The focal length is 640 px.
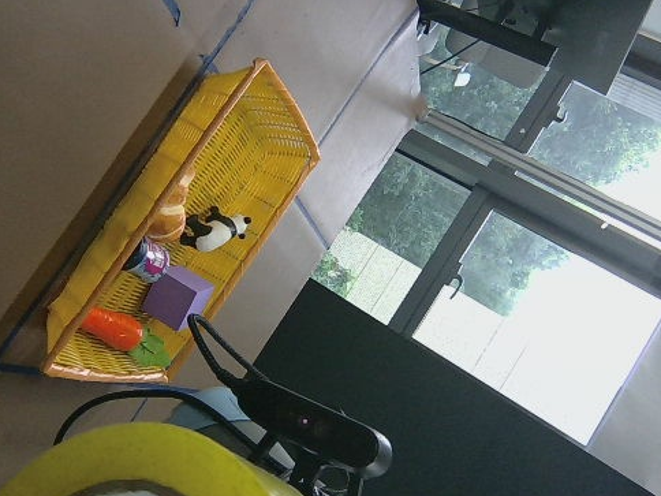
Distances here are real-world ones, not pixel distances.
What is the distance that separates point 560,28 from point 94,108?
98.6 centimetres

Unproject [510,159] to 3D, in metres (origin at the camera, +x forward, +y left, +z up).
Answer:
(1.457, -0.405, 0.200)

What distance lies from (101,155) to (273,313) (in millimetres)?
811

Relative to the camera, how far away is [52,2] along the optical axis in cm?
48.7

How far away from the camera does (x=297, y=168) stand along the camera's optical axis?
923 millimetres

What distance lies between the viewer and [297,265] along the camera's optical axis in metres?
1.357

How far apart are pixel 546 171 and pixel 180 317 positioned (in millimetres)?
951

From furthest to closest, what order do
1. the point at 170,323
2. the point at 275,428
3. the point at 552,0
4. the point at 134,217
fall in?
1. the point at 552,0
2. the point at 170,323
3. the point at 134,217
4. the point at 275,428

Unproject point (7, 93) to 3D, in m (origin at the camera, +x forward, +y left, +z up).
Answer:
(0.493, 0.256, 0.122)

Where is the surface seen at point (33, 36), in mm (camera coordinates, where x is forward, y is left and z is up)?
(487, 232, 166)

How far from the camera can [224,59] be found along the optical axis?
2.389 ft

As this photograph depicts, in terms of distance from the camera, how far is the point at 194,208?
82.6cm

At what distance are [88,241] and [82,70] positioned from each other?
0.203m

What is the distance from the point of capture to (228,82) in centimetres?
68.7

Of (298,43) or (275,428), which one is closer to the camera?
(275,428)

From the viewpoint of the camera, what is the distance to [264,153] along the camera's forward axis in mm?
910

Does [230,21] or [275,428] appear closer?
[275,428]

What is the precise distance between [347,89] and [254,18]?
0.373 m

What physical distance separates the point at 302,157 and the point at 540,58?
610 mm

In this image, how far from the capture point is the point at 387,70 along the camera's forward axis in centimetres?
120.3

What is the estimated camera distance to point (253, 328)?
132.5 cm

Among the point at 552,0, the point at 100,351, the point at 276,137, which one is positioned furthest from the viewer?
the point at 552,0

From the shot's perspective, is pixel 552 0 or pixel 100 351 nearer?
pixel 100 351
